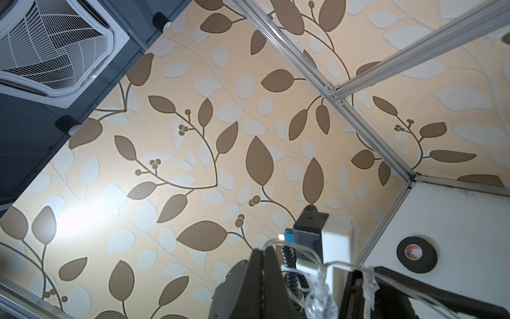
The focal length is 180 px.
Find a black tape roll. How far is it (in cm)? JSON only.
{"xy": [418, 264], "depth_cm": 47.8}
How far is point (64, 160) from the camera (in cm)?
52.0
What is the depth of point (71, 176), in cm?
52.3
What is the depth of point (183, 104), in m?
0.566
